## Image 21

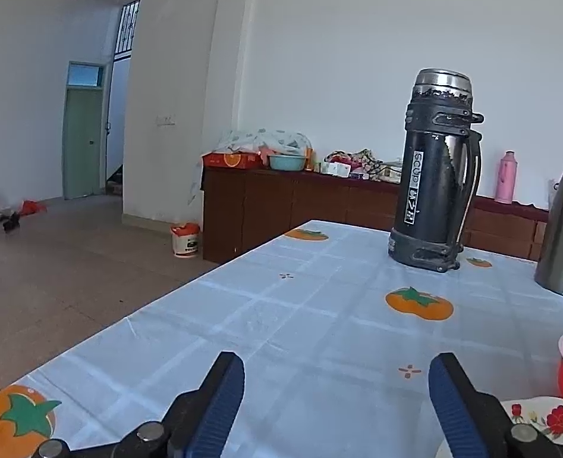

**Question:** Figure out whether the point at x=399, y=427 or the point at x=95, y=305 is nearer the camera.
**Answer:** The point at x=399, y=427.

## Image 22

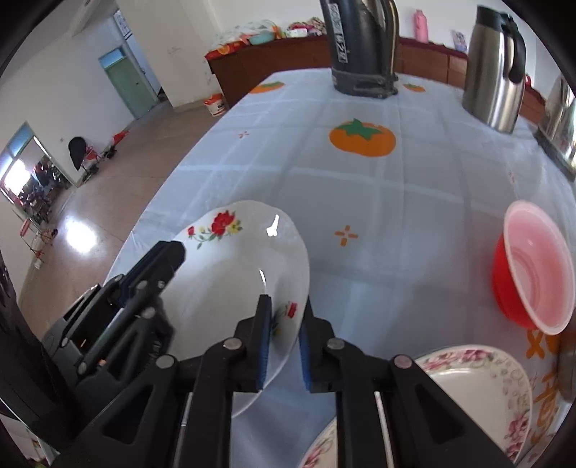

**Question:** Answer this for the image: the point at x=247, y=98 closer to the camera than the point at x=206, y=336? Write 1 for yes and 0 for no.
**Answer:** 0

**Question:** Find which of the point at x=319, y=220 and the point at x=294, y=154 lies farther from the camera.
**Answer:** The point at x=294, y=154.

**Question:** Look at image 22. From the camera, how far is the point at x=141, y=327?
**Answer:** 0.3 ft.

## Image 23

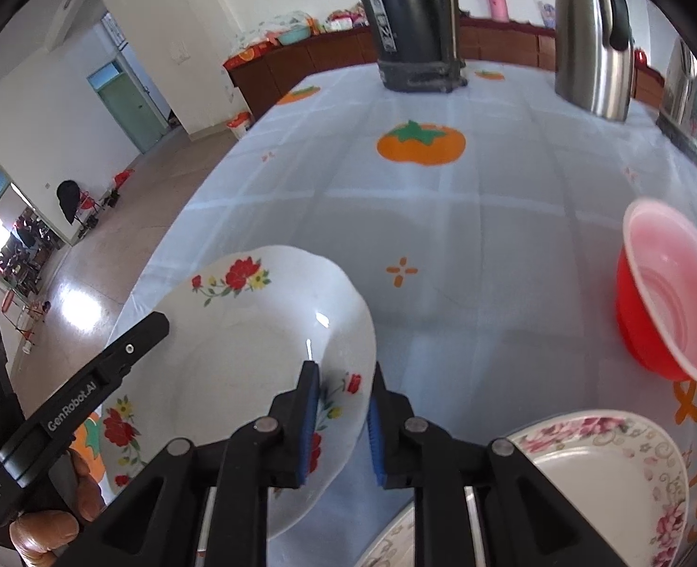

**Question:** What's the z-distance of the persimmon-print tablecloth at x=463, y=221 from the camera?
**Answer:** 0.6 ft.

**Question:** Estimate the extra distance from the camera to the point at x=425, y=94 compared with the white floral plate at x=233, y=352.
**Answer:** 0.5 ft.

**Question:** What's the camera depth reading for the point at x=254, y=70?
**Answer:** 5.9 ft.

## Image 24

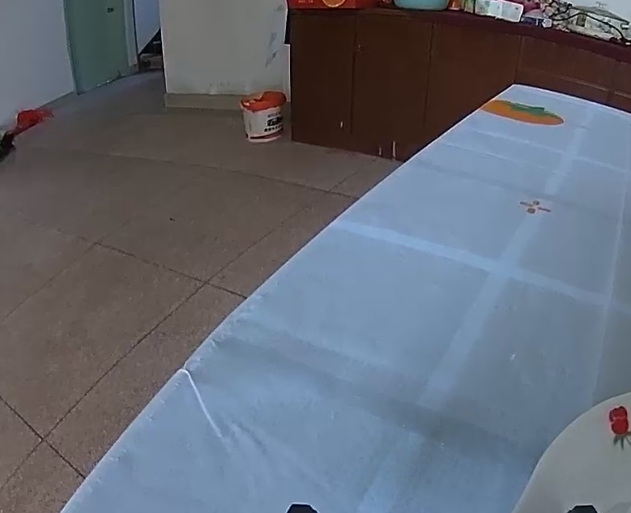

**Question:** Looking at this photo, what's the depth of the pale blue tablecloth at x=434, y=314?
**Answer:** 0.7 ft.

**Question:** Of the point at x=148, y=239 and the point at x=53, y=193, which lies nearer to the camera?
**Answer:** The point at x=148, y=239.

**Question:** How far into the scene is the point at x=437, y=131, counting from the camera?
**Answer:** 7.5 ft.

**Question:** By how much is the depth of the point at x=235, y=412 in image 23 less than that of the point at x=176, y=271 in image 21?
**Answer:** 8.4 ft.

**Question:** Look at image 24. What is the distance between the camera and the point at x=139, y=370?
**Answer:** 4.6 ft.

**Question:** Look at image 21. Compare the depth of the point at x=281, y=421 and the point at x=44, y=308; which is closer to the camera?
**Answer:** The point at x=281, y=421.

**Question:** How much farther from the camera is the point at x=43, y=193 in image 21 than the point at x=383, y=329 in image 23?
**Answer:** 15.2 ft.

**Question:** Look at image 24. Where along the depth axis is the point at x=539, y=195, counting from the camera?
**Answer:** 1.0 ft.

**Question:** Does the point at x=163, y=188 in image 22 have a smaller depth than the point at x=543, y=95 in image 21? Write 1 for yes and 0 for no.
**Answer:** 1

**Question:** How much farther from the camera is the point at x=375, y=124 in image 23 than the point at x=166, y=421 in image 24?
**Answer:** 0.4 ft.

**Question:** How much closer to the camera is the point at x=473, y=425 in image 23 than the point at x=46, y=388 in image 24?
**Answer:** 4.1 ft.

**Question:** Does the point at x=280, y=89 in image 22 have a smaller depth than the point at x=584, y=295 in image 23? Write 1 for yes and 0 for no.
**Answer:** 0

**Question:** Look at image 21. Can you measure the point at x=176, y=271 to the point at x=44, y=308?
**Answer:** 3.5 ft.

